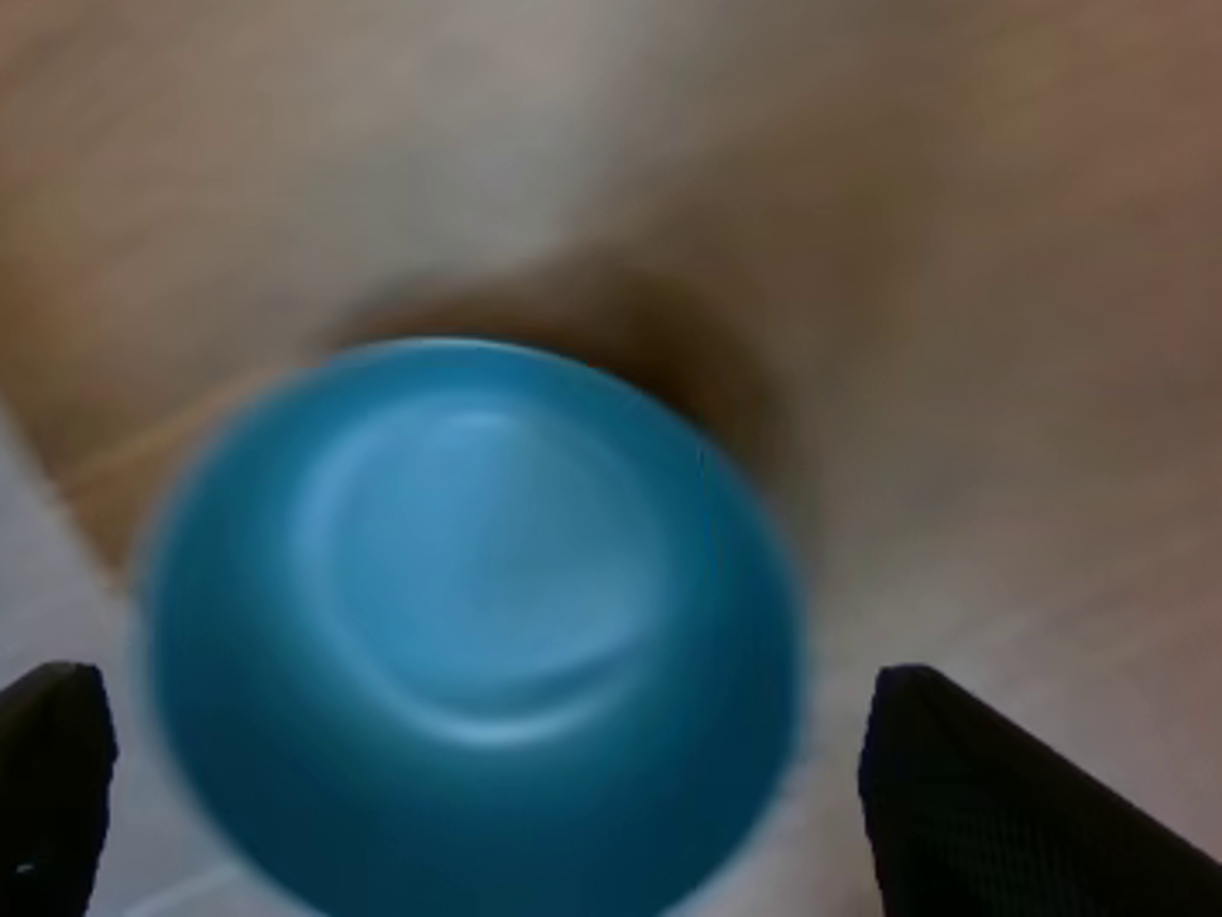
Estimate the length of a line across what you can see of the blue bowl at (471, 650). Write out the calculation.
Physical size ≈ 17.1 cm
Opposite edges: (145, 642), (801, 642)
Size in the image = 801 − 145 = 656 px
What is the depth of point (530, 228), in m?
0.317
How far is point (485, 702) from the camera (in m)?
0.344
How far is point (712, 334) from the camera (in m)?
0.316
